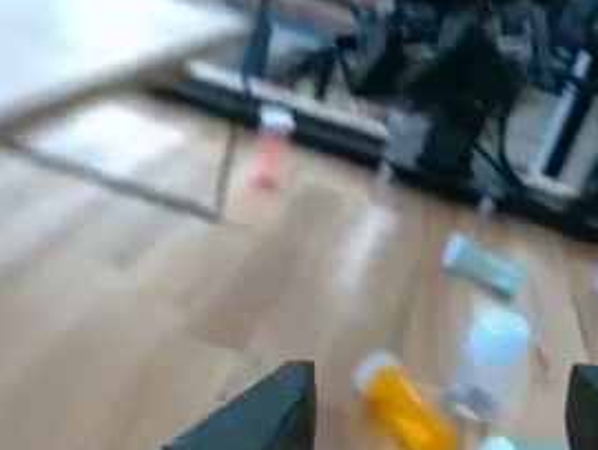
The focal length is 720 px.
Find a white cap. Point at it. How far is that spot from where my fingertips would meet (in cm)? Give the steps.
Where the fingertips would meet: pixel (456, 400), depth ≈ 11.0 cm
White cap: pixel (501, 333), depth ≈ 40.0 cm
Ahead = object depth - fingertip depth = 40.0 - 11.0 = 29.0 cm
Right of the fingertips ≈ 5.2 cm
Down from the fingertips ≈ 1.4 cm
Distance = sqrt(ahead^2 + right^2 + down^2) = sqrt(29.0^2 + 5.2^2 + 1.4^2) = 29.5 cm
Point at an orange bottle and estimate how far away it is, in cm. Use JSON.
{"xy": [401, 411], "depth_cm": 38.4}
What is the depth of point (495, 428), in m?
0.419
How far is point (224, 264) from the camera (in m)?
0.492
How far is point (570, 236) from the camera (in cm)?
75.3
